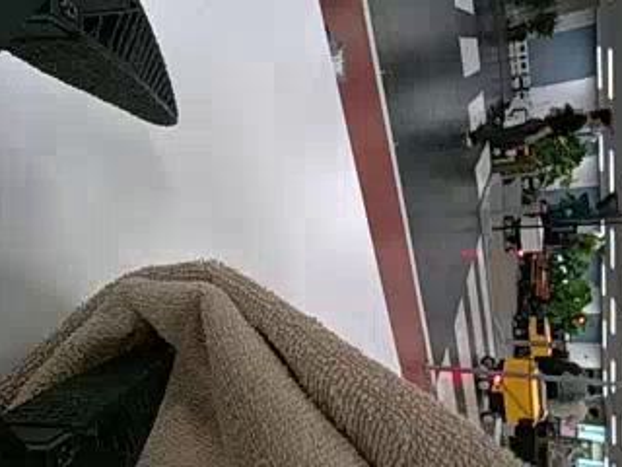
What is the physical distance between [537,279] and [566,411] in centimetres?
252.1

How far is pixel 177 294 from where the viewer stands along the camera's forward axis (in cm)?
15.6

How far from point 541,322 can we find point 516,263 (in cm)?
121.0

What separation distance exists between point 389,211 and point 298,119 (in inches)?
107.92

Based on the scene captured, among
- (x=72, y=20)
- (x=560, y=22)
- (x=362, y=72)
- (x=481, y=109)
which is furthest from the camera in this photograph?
(x=560, y=22)

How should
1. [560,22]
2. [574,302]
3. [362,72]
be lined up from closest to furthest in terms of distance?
[362,72], [574,302], [560,22]

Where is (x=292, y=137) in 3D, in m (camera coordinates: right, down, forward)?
(-0.014, -0.077, 0.338)

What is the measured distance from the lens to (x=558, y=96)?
353.90 inches

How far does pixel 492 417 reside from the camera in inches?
206.61

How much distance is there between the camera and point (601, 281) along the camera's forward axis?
8081mm

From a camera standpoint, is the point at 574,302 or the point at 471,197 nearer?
the point at 471,197

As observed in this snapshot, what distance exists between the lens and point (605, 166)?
825.5 cm

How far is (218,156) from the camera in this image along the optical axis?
0.27 meters

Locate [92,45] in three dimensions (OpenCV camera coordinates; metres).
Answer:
(-0.065, -0.056, 0.130)

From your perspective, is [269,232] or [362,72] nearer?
[269,232]

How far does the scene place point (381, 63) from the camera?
118.27 inches

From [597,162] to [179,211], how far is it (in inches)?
403.62

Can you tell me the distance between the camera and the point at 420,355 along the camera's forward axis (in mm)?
3392

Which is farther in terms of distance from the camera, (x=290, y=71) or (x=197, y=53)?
(x=290, y=71)

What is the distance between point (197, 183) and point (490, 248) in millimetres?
6707

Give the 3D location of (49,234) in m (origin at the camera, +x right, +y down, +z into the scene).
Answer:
(-0.105, 0.000, 0.178)

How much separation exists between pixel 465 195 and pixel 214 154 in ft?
17.70

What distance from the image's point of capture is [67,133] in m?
0.19
